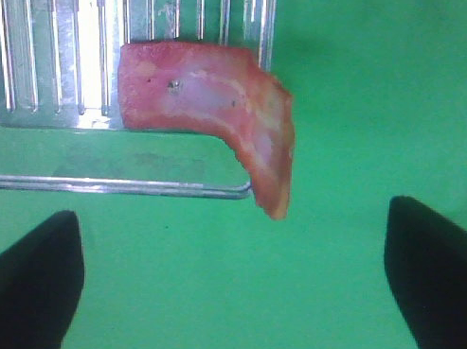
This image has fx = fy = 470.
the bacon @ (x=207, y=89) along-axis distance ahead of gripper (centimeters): 10.3
